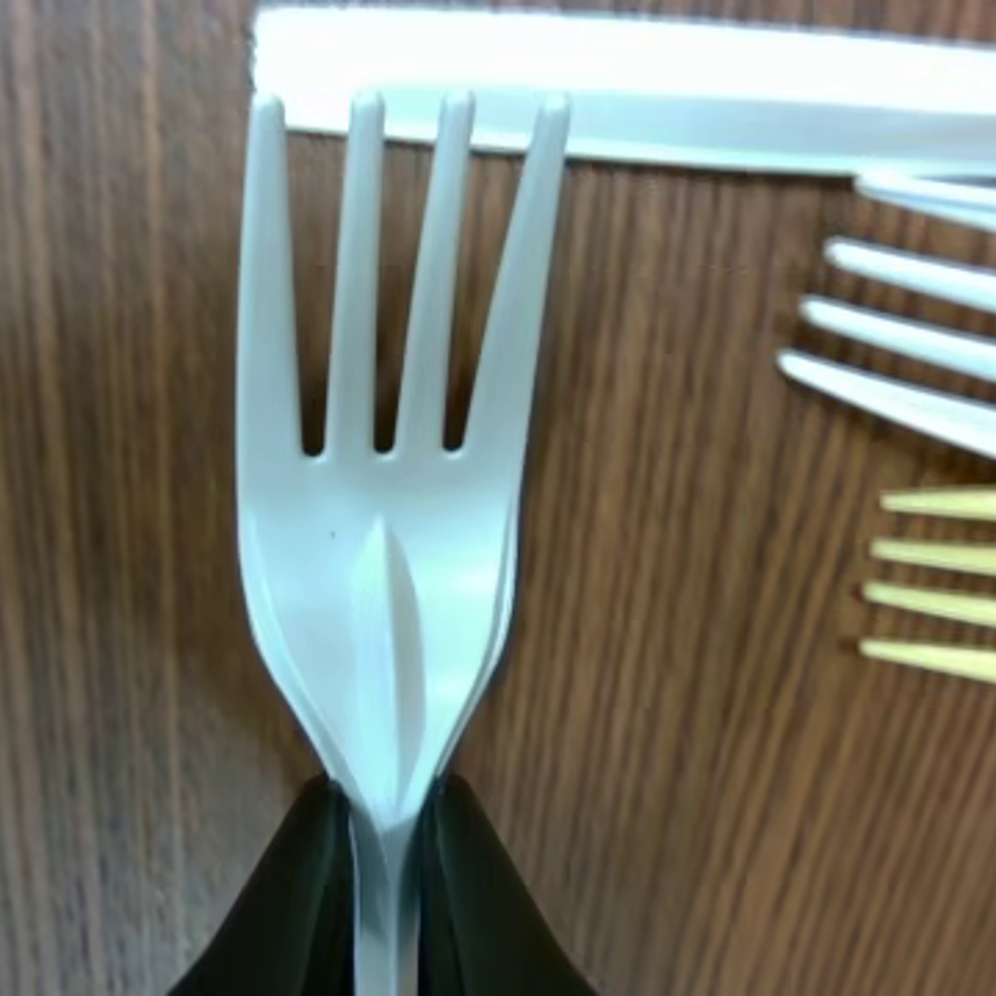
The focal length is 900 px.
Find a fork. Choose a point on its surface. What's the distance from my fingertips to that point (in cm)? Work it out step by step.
Where the fingertips would meet: at (385, 818), depth ~ 9.5 cm
Fork: at (377, 529), depth ~ 8.9 cm
Ahead = object depth - fingertip depth = 8.9 - 9.5 = -0.6 cm
Right of the fingertips ~ -0.1 cm
Down from the fingertips ~ -3.1 cm
Straight-line distance = sqrt(ahead**2 + right**2 + down**2) = sqrt((-0.6)**2 + (-0.1)**2 + (-3.1)**2) = 3.2 cm
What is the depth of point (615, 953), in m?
0.112
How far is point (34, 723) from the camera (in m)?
0.093
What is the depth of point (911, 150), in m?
0.083
